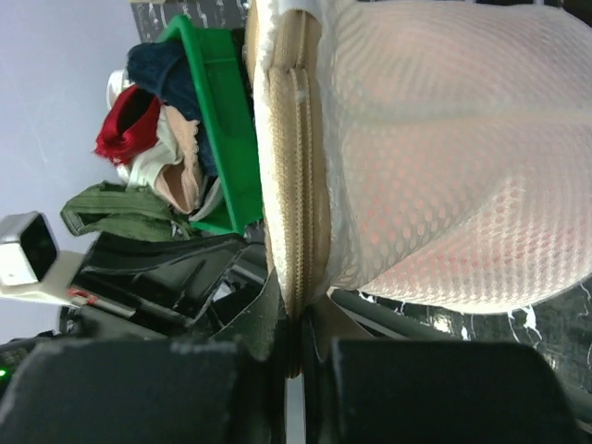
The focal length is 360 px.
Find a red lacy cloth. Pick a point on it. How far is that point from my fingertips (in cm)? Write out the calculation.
Where the fingertips would meet: at (295, 273), depth ≈ 14.9 cm
Red lacy cloth: at (128, 131), depth ≈ 44.8 cm
Forward = object depth - fingertip depth = 44.8 - 14.9 = 29.9 cm
Right of the fingertips ≈ -21.2 cm
Down from the fingertips ≈ -13.7 cm
Distance = √(forward² + right² + down²) = √(29.9² + (-21.2)² + (-13.7)²) = 39.1 cm
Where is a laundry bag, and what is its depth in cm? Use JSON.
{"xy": [424, 127], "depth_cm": 12.7}
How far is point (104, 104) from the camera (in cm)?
67.6
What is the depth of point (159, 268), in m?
0.287
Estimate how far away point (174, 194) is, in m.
0.479
